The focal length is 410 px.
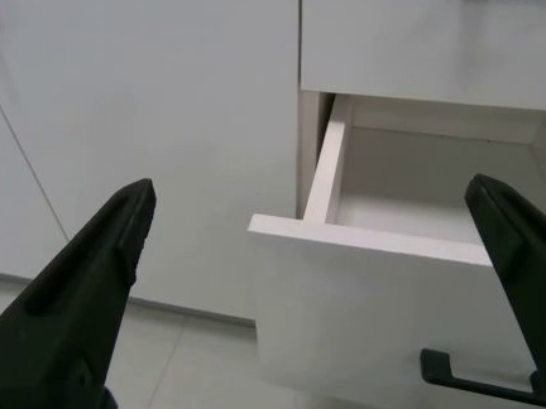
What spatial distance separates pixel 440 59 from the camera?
0.382 meters

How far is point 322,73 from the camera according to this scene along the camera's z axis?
0.416 meters

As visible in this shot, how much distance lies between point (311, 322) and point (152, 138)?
1.020ft

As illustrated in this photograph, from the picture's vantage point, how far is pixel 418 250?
0.866 ft

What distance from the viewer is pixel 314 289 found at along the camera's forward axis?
305 millimetres

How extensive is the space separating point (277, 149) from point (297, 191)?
0.208 ft

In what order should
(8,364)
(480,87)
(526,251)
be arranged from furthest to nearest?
(480,87)
(526,251)
(8,364)

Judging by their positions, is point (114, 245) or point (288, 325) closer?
point (114, 245)

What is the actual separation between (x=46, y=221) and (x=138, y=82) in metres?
0.333

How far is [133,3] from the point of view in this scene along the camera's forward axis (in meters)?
0.413

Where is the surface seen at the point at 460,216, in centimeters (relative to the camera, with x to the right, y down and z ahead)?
(24.6, 1.6, 53.5)

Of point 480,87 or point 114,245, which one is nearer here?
point 114,245

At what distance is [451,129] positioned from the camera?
0.659 metres

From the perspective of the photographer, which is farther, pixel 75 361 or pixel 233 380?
pixel 233 380

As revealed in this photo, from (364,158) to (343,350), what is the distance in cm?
35.2

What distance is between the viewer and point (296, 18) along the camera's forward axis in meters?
0.388

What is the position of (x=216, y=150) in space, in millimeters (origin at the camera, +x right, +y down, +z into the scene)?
(-69, -64, 503)

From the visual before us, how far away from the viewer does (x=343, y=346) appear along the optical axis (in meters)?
0.341

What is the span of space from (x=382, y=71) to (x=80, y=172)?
16.55 inches

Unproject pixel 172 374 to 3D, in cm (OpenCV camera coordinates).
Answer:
(-17.8, 30.1, 72.2)

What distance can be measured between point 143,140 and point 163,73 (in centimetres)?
9.9

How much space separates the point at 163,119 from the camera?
0.491 meters

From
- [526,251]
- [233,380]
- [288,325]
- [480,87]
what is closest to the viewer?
[526,251]
